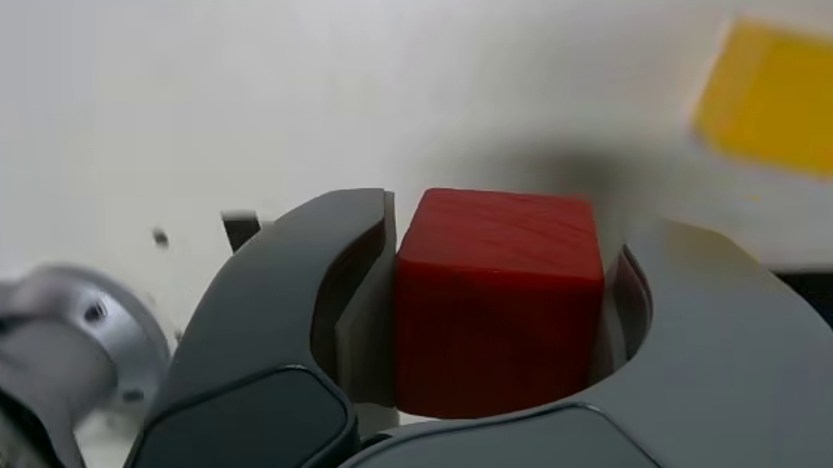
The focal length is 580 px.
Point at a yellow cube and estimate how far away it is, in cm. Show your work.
Pixel: (778, 98)
Endpoints: (767, 164), (795, 31)
Size in pixels = √((795 - 767)² + (164 - 31)²) = 136 px
Real size ≈ 4.2 cm
Depth = focal length × real size / size in pixels = 580 × 4.2 / 136 = 17.9 cm
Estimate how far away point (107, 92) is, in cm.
27.1
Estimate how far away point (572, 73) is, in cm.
22.4
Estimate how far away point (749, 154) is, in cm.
19.7
